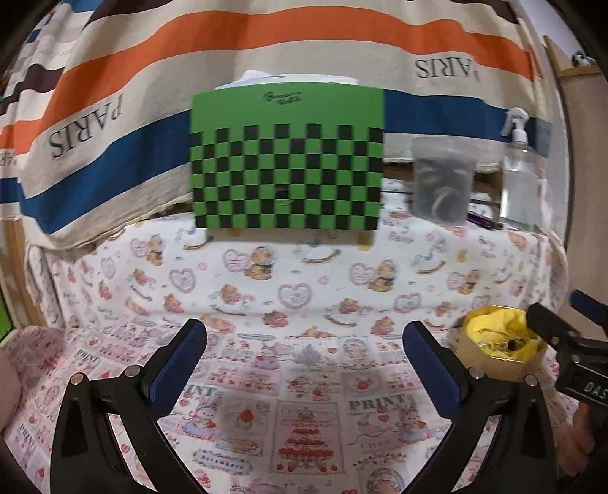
| the spot at [245, 201] depth from viewpoint | 19.8 centimetres |
| depth reading for the spot at [293, 432] | 14.6 centimetres |
| the spot at [207, 173] depth value | 18.9 centimetres |
| depth of the spot at [149, 334] | 24.7 centimetres |
| the spot at [168, 125] camera distance | 20.7 centimetres |
